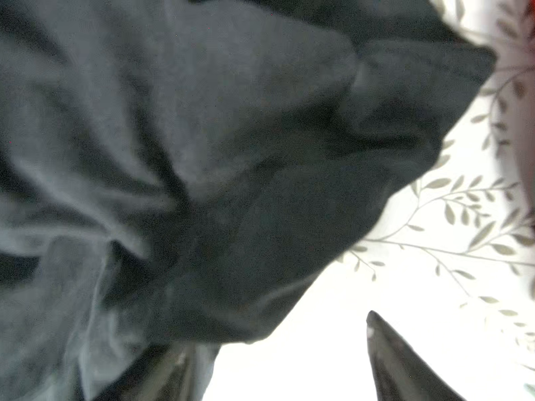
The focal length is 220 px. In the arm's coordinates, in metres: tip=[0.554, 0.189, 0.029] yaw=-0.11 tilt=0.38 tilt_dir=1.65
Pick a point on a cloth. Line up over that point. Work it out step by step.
Cloth: at (186, 135)
Spot straight below the gripper: (281, 304)
Error right in the picture ≈ -0.038 m
Error up in the picture ≈ 0.073 m
Picture right, in the arm's axes = (cos(yaw), sin(yaw)) = (cos(-0.11), sin(-0.11)) = (0.994, -0.110)
Picture up, in the arm's axes = (-sin(yaw), cos(yaw)) = (0.110, 0.994)
Move = error right · picture right + error up · picture up = -0.038 · (0.994, -0.110) + 0.073 · (0.110, 0.994) = (-0.030, 0.077) m
Target = tip + move = (0.554, 0.189) + (-0.030, 0.077) = (0.524, 0.266) m
Length of the move = √((-0.030)² + 0.077²) = 0.083 m
Lined up before moving (within 0.02 m)? 0.083 ≥ 0.02, so no
